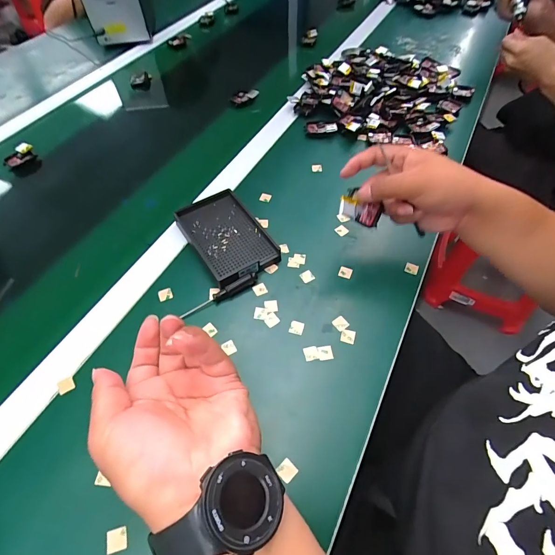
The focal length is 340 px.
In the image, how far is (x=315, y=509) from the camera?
0.966ft

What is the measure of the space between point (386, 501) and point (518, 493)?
0.188 m

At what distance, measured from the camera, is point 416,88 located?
634 mm

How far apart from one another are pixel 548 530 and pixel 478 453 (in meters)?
0.087

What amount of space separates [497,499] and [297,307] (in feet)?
0.814

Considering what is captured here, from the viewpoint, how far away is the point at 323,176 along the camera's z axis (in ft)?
1.791

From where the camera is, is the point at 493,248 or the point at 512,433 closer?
the point at 512,433

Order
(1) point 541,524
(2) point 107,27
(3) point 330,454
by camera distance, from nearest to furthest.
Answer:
1. (1) point 541,524
2. (3) point 330,454
3. (2) point 107,27

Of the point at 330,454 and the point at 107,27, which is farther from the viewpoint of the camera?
the point at 107,27

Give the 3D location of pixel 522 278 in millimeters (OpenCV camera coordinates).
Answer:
(278, 1, 387)

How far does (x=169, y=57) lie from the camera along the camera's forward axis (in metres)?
0.897

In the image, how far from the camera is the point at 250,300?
1.354ft

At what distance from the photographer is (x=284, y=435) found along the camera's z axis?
0.331 meters

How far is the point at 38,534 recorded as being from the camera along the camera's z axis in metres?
0.290

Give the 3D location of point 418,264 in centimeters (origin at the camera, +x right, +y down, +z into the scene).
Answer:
(18.4, -1.7, 44.4)

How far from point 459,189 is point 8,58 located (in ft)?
3.477

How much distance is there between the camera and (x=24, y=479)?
0.311 metres

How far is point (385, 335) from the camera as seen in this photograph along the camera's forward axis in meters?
0.390

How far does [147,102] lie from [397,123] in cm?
71.2

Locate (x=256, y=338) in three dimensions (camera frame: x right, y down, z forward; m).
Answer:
(-0.024, 0.070, 0.386)

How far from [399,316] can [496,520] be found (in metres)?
0.225

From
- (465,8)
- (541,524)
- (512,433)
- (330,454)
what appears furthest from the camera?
(465,8)

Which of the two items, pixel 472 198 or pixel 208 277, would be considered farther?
pixel 208 277
